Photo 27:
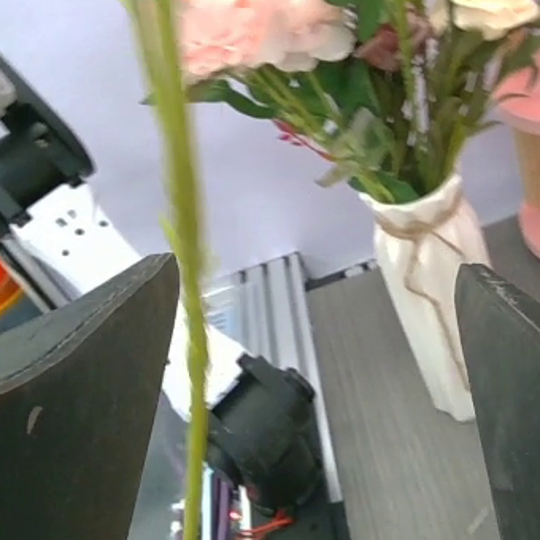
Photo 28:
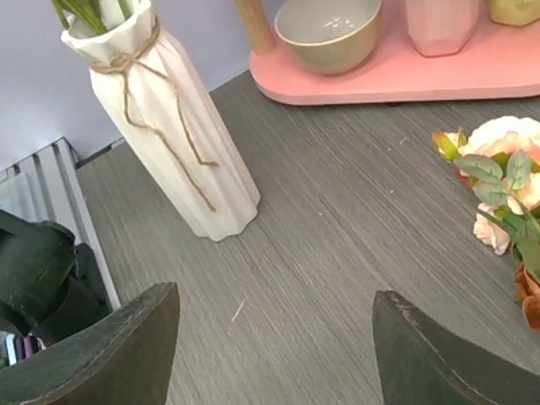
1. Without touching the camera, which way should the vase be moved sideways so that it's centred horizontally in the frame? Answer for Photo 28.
Right
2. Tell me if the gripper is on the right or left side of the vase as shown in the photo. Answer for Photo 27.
Left
